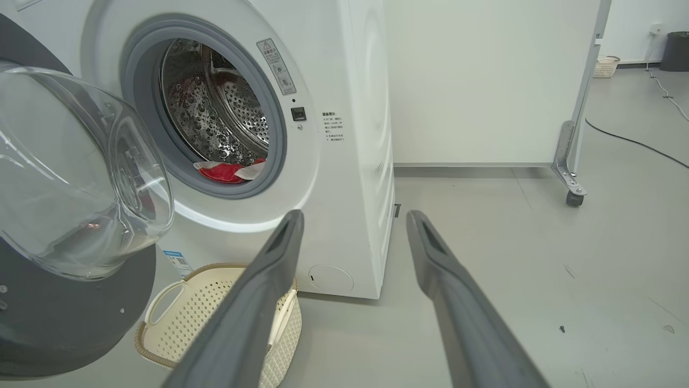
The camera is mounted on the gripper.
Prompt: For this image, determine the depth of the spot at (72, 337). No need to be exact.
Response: 261 mm

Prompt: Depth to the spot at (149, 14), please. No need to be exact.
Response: 380 mm

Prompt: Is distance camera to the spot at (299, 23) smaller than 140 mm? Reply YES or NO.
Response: NO

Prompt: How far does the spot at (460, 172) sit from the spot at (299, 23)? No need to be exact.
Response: 966 mm

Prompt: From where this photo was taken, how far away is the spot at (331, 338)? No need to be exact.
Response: 591 mm

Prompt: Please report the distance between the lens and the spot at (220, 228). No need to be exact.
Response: 592 mm

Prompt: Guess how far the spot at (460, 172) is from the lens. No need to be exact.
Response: 1120 mm

